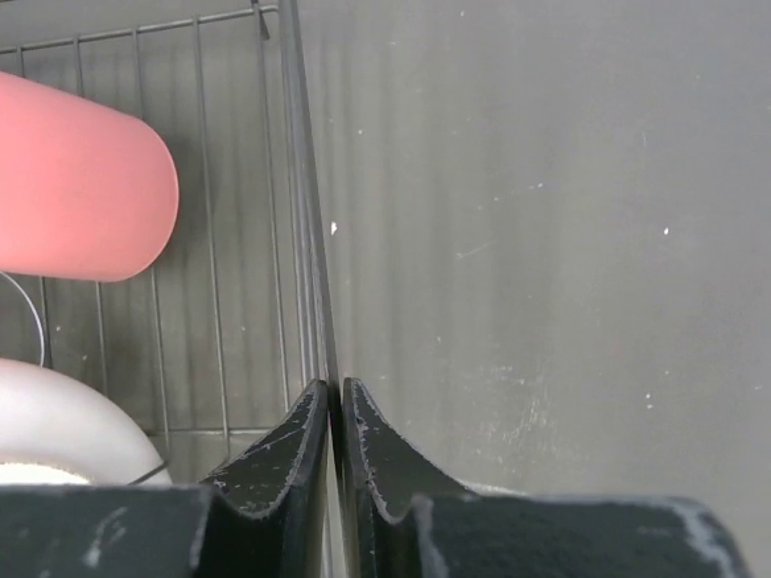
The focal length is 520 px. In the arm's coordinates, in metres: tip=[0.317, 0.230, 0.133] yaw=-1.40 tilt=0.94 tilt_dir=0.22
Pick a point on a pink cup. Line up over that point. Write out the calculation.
Pink cup: at (53, 184)
Where the gripper would land: (353, 375)
Error right in the picture ~ -0.100 m
Error up in the picture ~ 0.069 m
Picture right, in the arm's axes = (cos(yaw), sin(yaw)) = (cos(-1.40), sin(-1.40)) = (0.170, -0.985)
Picture up, in the arm's axes = (-sin(yaw), cos(yaw)) = (0.985, 0.170)
Move = error right * picture right + error up * picture up = -0.100 * (0.170, -0.985) + 0.069 * (0.985, 0.170) = (0.051, 0.110) m
Target = tip + move = (0.317, 0.230) + (0.051, 0.110) = (0.368, 0.340) m
Length of the move = sqrt(0.051**2 + 0.110**2) = 0.121 m
Lined up before moving (within 0.02 m)? 0.121 >= 0.02, so no
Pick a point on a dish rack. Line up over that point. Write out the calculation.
Dish rack: at (206, 343)
Where the gripper would land: (353, 375)
Error right in the picture ~ -0.076 m
Error up in the picture ~ 0.017 m
Picture right, in the arm's axes = (cos(yaw), sin(yaw)) = (cos(-1.40), sin(-1.40)) = (0.170, -0.985)
Picture up, in the arm's axes = (-sin(yaw), cos(yaw)) = (0.985, 0.170)
Move = error right * picture right + error up * picture up = -0.076 * (0.170, -0.985) + 0.017 * (0.985, 0.170) = (0.004, 0.078) m
Target = tip + move = (0.317, 0.230) + (0.004, 0.078) = (0.321, 0.308) m
Length of the move = sqrt(0.004**2 + 0.078**2) = 0.078 m
Lined up before moving (within 0.02 m)? 0.078 >= 0.02, so no
